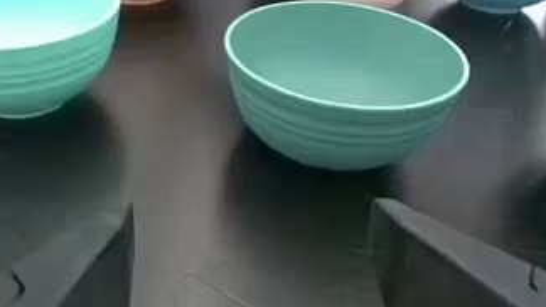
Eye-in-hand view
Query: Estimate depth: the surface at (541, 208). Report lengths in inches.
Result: 14.0 inches
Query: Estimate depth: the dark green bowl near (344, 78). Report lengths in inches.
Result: 16.4 inches
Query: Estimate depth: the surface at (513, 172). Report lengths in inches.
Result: 15.0 inches
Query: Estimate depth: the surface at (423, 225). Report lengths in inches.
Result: 3.8 inches
